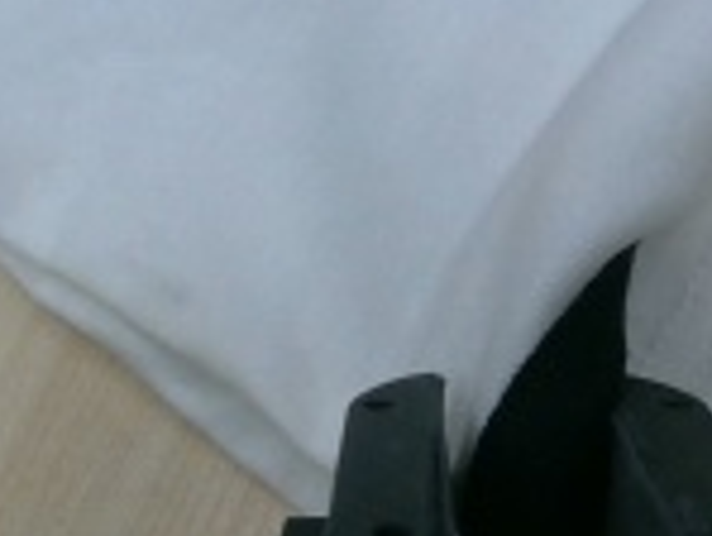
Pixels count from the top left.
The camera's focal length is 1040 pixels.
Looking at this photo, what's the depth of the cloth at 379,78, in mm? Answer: 158mm
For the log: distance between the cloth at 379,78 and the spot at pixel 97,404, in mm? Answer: 63mm
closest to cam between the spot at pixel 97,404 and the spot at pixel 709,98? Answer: the spot at pixel 709,98
